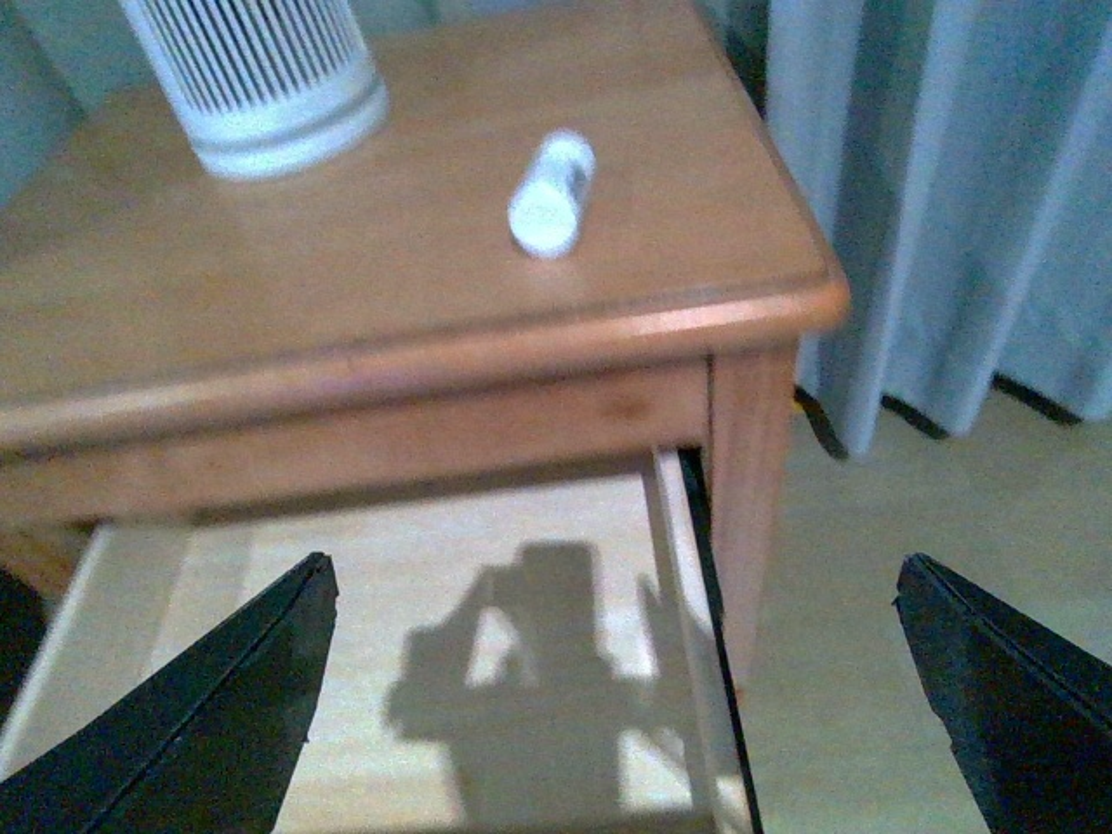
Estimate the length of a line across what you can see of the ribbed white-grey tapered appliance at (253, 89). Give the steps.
True size: about 12.7 cm
Edge pixels: (162, 89), (386, 89)
Size in pixels = 386 - 162 = 224 px
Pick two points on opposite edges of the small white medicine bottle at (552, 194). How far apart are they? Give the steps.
True size: about 2.9 cm
Edge pixels: (520, 186), (584, 202)
Size in pixels = sqrt((584 - 520)^2 + (202 - 186)^2) = 66 px
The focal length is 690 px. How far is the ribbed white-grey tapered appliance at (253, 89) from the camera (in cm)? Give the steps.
Depth = focal length * true size / size in pixels = 690 * 12.7 / 224 = 39.1 cm
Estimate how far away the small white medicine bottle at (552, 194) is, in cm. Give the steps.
Depth = focal length * true size / size in pixels = 690 * 2.9 / 66 = 30.3 cm
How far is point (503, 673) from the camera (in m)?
0.37
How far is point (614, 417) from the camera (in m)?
0.33
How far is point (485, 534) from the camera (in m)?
0.43
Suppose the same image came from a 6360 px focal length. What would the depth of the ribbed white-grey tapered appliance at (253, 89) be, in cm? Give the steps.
Depth = focal length * true size / size in pixels = 6360 * 12.7 / 224 = 360.6 cm
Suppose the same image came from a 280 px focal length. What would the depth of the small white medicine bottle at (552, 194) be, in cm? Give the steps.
Depth = focal length * true size / size in pixels = 280 * 2.9 / 66 = 12.3 cm
